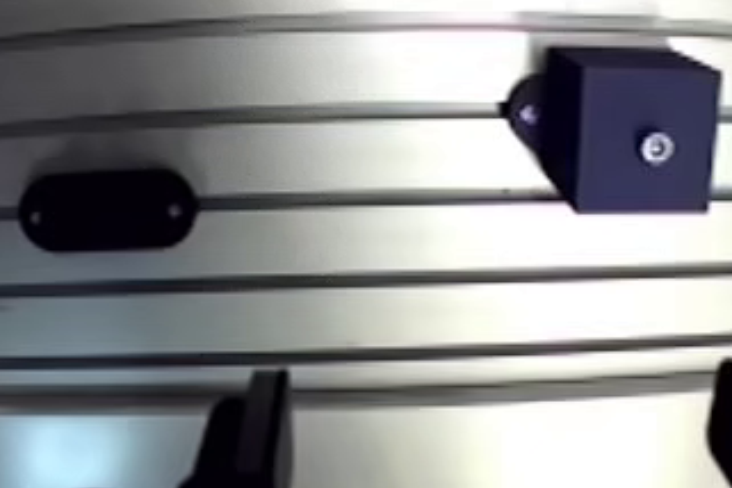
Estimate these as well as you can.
Is the black oval holder @ [106, 208] closer to the image's left edge than to its right edge?
Yes.
Pushed sideways the short way to the frame's border, which border does the black oval holder @ [106, 208] hit, left or right?
Left.
Would cropping away the right half of this picture keep the dark blue cube block @ [635, 124] in view?
No.
